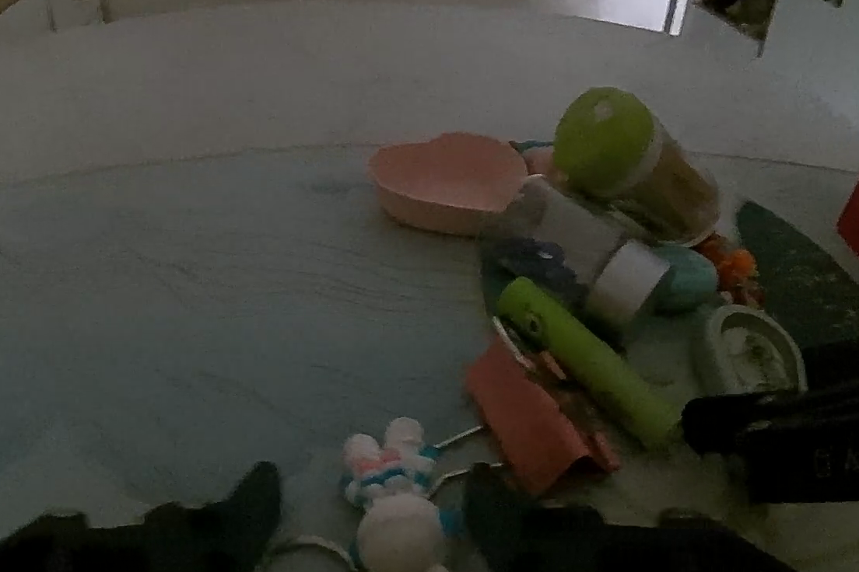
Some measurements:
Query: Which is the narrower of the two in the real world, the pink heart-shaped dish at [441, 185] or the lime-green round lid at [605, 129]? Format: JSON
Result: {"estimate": "lime-green round lid"}
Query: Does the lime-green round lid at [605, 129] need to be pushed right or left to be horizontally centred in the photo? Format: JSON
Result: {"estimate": "left"}
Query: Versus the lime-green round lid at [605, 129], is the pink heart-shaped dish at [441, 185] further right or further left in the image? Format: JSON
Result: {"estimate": "left"}
